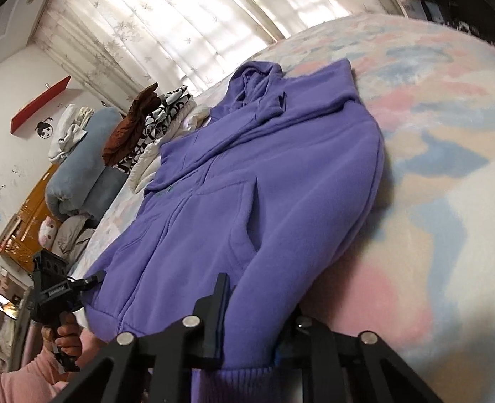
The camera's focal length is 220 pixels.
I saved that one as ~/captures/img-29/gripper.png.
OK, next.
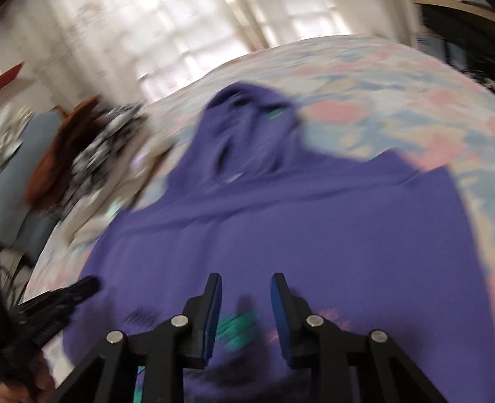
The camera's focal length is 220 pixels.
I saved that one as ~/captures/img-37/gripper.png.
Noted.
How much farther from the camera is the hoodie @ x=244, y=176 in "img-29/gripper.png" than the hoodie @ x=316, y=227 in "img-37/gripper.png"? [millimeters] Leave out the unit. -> 49
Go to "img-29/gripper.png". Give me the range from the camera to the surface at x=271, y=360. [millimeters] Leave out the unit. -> 68
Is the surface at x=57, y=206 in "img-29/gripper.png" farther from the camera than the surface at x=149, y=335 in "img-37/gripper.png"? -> yes
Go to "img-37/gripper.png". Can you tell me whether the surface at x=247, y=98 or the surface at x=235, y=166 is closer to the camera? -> surface at x=235, y=166
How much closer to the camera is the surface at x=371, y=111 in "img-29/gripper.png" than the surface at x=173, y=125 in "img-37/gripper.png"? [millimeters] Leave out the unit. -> 381
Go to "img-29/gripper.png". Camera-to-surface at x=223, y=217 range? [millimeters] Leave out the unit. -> 210
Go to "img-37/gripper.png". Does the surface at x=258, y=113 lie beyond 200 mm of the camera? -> yes
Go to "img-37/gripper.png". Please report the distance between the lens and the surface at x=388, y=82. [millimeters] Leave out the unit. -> 338
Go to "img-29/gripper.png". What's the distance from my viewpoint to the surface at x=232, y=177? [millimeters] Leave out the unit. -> 262
